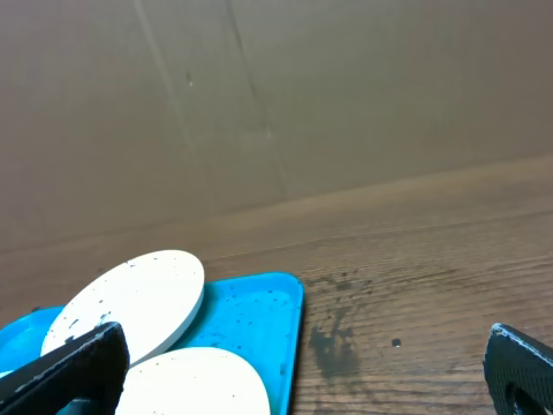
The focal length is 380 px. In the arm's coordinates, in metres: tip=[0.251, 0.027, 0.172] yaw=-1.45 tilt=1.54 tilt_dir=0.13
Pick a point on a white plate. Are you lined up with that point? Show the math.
White plate: at (128, 301)
Going straight down, the gripper lands: below the image
Error right in the image ~ -0.271 m
Error up in the image ~ 0.287 m
Image right, in the arm's axes = (cos(yaw), sin(yaw)) = (cos(-1.45), sin(-1.45)) = (0.121, -0.993)
Image up, in the arm's axes = (-sin(yaw), cos(yaw)) = (0.993, 0.121)
Move = error right * image right + error up * image up = -0.271 * (0.121, -0.993) + 0.287 * (0.993, 0.121) = (0.252, 0.304) m
New position = tip + move = (0.251, 0.027) + (0.252, 0.304) = (0.503, 0.331) m
Length of the move = sqrt(0.252**2 + 0.304**2) = 0.395 m
Lined up (within 0.02 m)? 0.395 >= 0.02, so no
